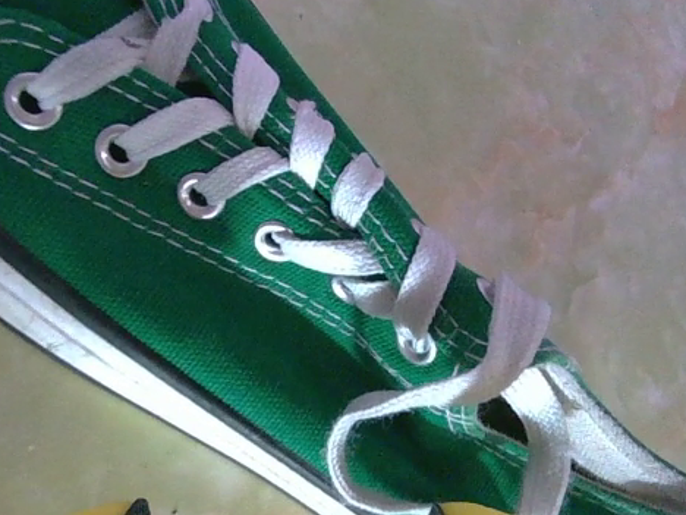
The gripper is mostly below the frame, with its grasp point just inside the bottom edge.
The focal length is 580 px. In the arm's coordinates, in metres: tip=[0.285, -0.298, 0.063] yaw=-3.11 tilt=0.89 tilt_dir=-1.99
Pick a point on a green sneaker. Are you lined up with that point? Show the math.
Green sneaker: at (96, 143)
Going straight down, the gripper lands at: (194, 486)
Gap right in the image ≈ -0.035 m
Gap up in the image ≈ 0.063 m
Image right, in the arm's axes = (cos(yaw), sin(yaw)) = (cos(-3.11), sin(-3.11)) = (-1.000, -0.032)
Image up, in the arm's axes = (-sin(yaw), cos(yaw)) = (0.032, -1.000)
Move = gap right × image right + gap up × image up = -0.035 × (-1.000, -0.032) + 0.063 × (0.032, -1.000) = (0.037, -0.062) m
Target = tip + move = (0.285, -0.298) + (0.037, -0.062) = (0.322, -0.360) m
Length of the move = √(0.037² + (-0.062)²) = 0.072 m
Lined up (within 0.02 m)? 0.072 ≥ 0.02, so no
